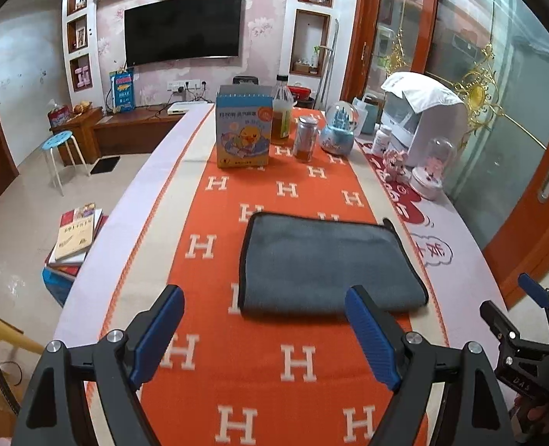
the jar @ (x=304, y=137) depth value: 0.562 meters
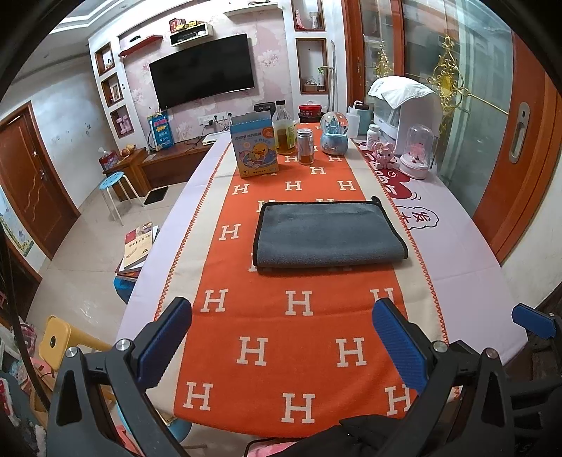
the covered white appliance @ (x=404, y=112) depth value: 0.556 meters
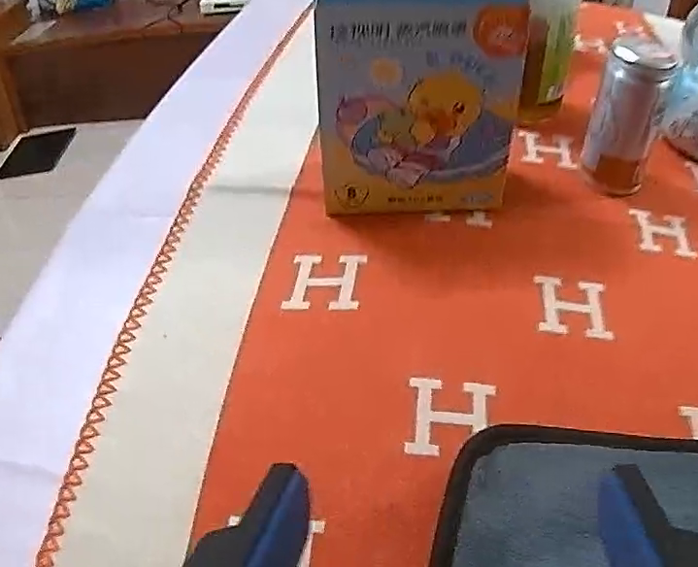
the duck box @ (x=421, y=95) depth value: 0.346 meters
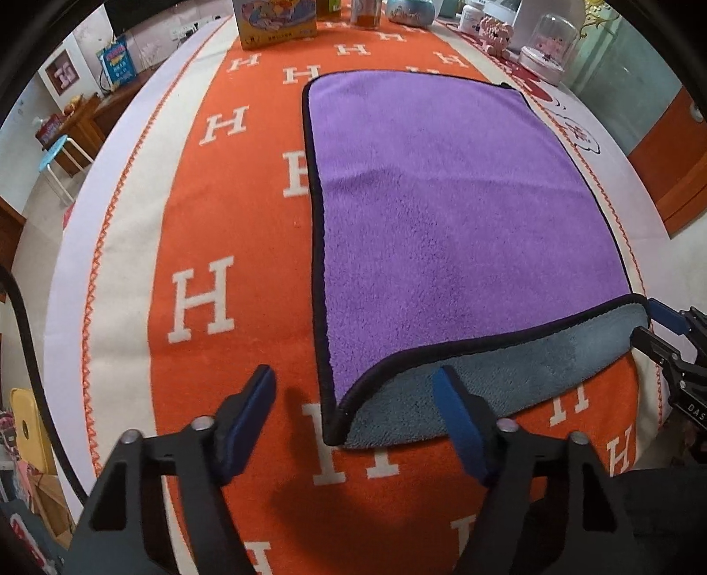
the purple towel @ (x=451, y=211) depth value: 0.165 meters
